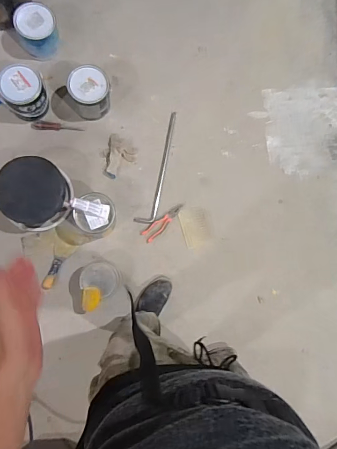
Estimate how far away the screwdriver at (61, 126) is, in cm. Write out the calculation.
Edge pixels: (31, 126), (82, 128)
Actual size parallel to the image plane ≈ 21.4 cm
Apparent size = √((82 - 31)² + (128 - 126)²) = 51 px
Focal length ≈ 350 px
Depth = focal length · actual size / apparent size = 350 · 21.4 / 51 = 146.9 cm
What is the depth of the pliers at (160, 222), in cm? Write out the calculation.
Edge pixels: (143, 235), (183, 204)
Actual size parallel to the image plane ≈ 20.6 cm
Apparent size = √((183 - 143)² + (235 - 204)²) = 51 px
Depth = focal length · actual size / apparent size = 350 · 20.6 / 51 = 141.4 cm
